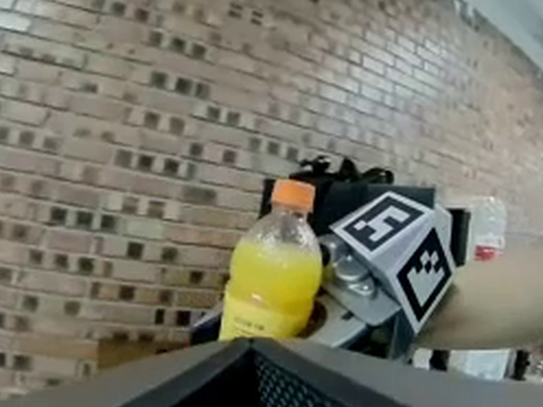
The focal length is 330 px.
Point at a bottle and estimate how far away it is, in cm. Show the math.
Position in the image: (270, 278)
Edge pixels: (233, 255), (320, 269)
Size in the image = √((320 − 233)² + (269 − 255)²) = 88 px
Actual size ≈ 5.7 cm
Distance = focal length × actual size ÷ size in the image = 330 × 5.7 ÷ 88 = 21.4 cm
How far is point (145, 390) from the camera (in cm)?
7.4
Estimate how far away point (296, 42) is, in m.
1.14
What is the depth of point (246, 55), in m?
1.07
